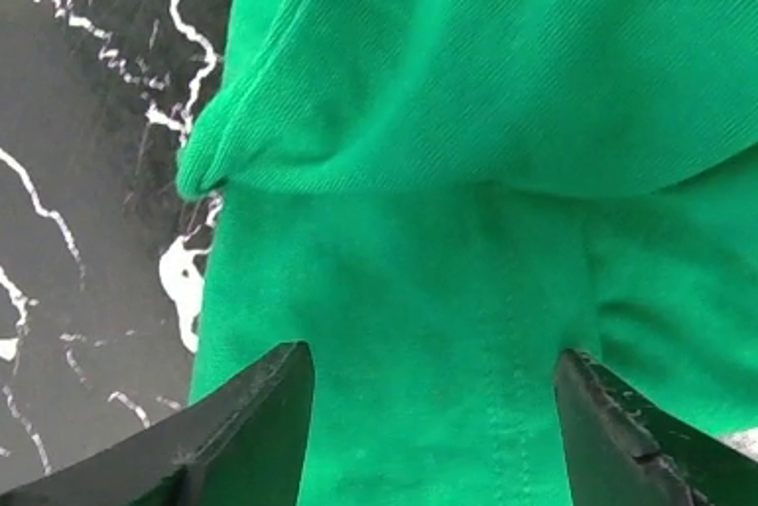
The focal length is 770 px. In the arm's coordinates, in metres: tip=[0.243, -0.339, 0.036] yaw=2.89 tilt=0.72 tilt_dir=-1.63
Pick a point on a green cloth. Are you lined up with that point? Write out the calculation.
Green cloth: at (587, 65)
Spot straight below the gripper: (436, 370)
Error right in the picture: about 0.026 m
Error up in the picture: about 0.055 m
Picture right, in the arm's axes = (cos(yaw), sin(yaw)) = (cos(2.89), sin(2.89)) = (-0.969, 0.249)
Picture up, in the arm's axes = (-sin(yaw), cos(yaw)) = (-0.249, -0.969)
Move = error right * picture right + error up * picture up = 0.026 * (-0.969, 0.249) + 0.055 * (-0.249, -0.969) = (-0.039, -0.047) m
Target = tip + move = (0.243, -0.339) + (-0.039, -0.047) = (0.204, -0.386) m
Distance to move = sqrt((-0.039)^2 + (-0.047)^2) = 0.061 m
Lined up (within 0.02 m)? 0.061 >= 0.02, so no
